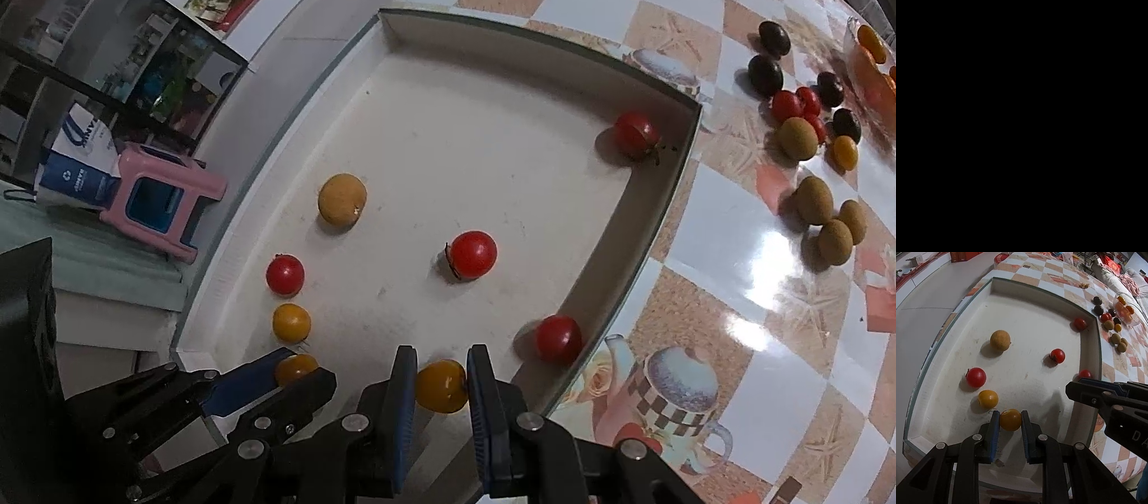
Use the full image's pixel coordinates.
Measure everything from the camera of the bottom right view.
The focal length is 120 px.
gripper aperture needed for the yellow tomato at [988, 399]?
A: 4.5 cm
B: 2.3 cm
B: 2.3 cm
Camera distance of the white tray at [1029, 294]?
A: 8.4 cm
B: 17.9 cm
B: 17.9 cm
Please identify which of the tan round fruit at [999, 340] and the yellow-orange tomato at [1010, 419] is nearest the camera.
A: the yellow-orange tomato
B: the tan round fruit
A: the yellow-orange tomato
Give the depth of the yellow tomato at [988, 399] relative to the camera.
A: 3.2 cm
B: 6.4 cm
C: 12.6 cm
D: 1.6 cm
C: 12.6 cm
